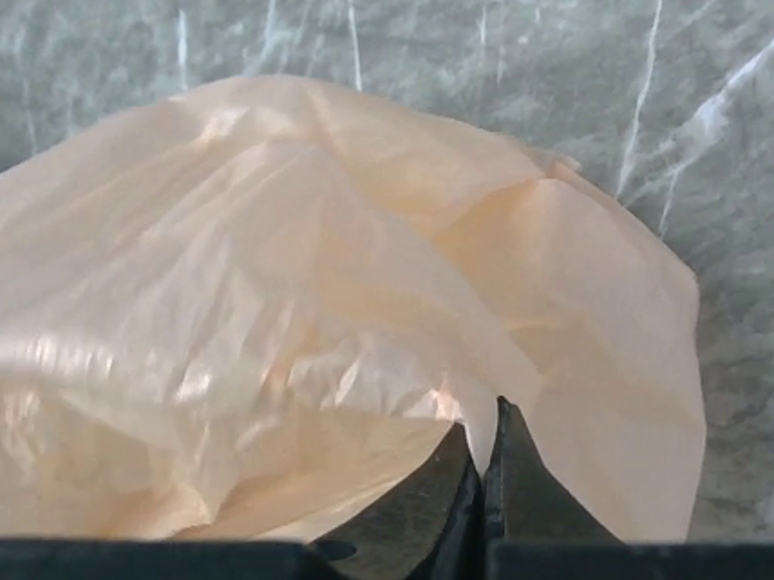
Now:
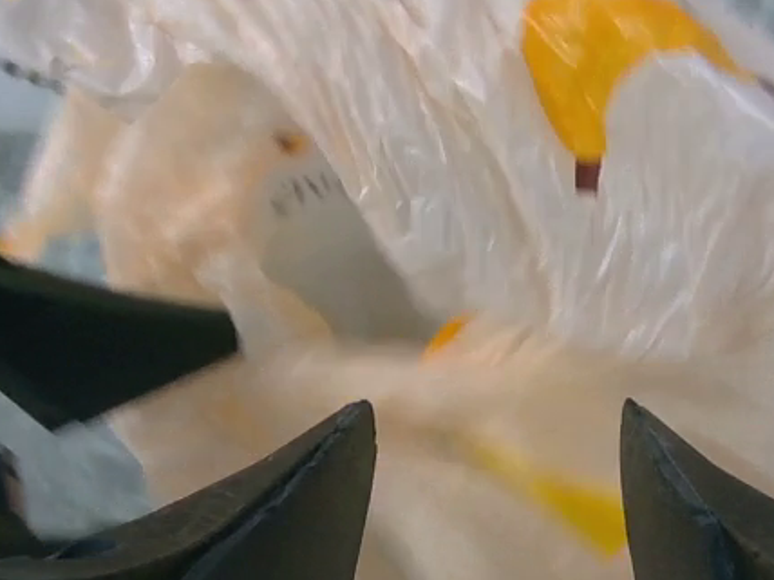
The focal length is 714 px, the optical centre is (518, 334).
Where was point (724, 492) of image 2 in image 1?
on the gripper
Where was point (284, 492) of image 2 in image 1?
on the gripper
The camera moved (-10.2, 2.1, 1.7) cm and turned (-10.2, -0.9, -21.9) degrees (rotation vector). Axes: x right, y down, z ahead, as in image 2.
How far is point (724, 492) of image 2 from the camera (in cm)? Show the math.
In image 1: it moves with the camera, so can't triangulate
Depth by eye ≈ 9.7 cm
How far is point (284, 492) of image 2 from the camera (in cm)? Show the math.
In image 1: it moves with the camera, so can't triangulate
Depth by eye ≈ 9.7 cm
